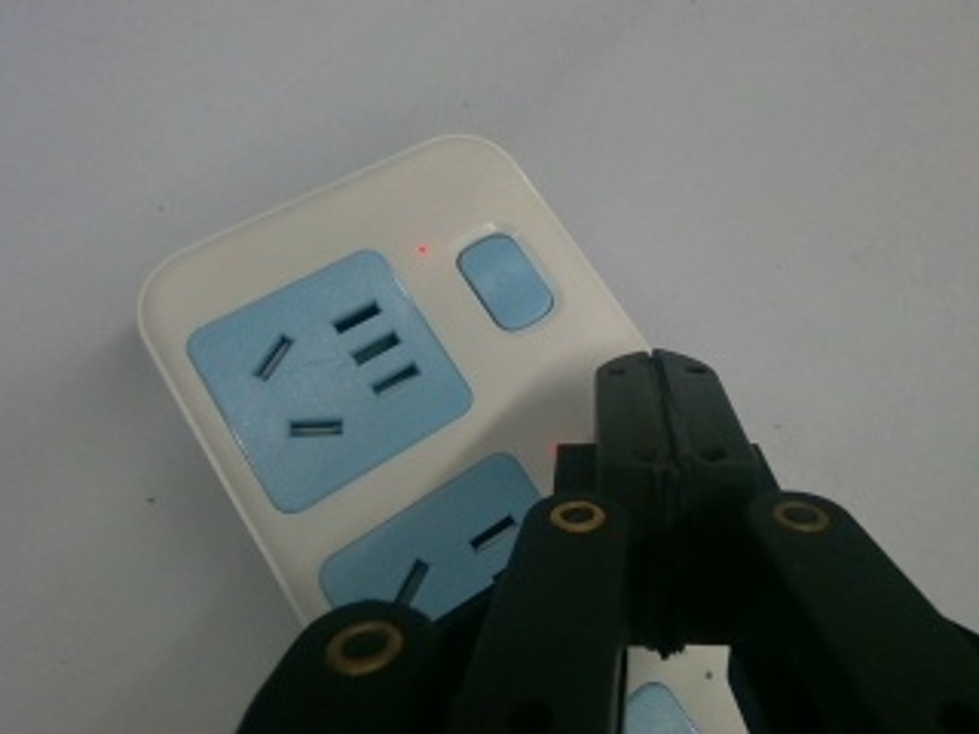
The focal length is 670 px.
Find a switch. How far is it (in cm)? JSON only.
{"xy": [503, 276], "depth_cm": 12.0}
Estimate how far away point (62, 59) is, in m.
0.15
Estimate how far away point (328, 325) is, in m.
0.11
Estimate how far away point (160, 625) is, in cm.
11.8
